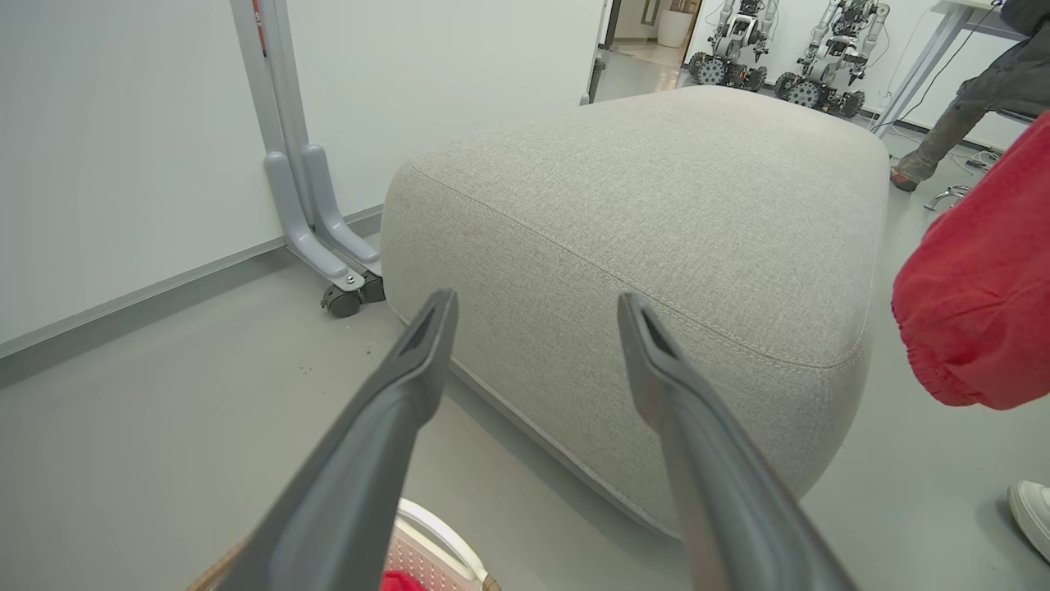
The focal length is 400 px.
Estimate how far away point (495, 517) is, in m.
0.486
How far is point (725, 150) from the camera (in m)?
0.541
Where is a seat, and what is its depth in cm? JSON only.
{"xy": [656, 180], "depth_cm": 43.9}
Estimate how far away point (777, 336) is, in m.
0.303
